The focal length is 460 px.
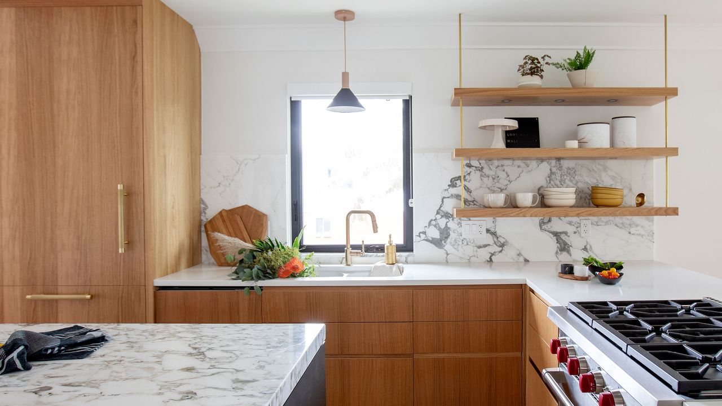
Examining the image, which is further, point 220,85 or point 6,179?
point 220,85

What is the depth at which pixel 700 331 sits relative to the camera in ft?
4.35

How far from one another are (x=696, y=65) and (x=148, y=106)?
3.26 meters

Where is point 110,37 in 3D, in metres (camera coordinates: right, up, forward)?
(-1.29, 0.85, 2.36)

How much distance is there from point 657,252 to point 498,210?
1159 millimetres

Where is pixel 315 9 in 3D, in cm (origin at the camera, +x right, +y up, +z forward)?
(-26, 110, 262)

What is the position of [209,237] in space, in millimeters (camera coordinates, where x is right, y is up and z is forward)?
(-948, -217, 2871)

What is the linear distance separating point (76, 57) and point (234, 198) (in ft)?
3.76

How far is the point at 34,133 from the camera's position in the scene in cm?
238

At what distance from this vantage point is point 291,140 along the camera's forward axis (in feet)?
9.98

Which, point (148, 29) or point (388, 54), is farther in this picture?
point (388, 54)

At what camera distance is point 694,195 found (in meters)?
2.90

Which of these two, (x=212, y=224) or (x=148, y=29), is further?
(x=212, y=224)

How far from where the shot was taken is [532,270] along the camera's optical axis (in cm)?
256

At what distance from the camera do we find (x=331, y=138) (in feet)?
10.0

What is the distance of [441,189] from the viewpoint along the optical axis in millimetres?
2928

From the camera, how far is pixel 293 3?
99.9 inches

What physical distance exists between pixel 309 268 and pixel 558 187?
1.61 meters

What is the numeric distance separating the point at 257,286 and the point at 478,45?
198 cm

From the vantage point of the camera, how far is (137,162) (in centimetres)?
236

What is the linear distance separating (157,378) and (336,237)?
212 cm
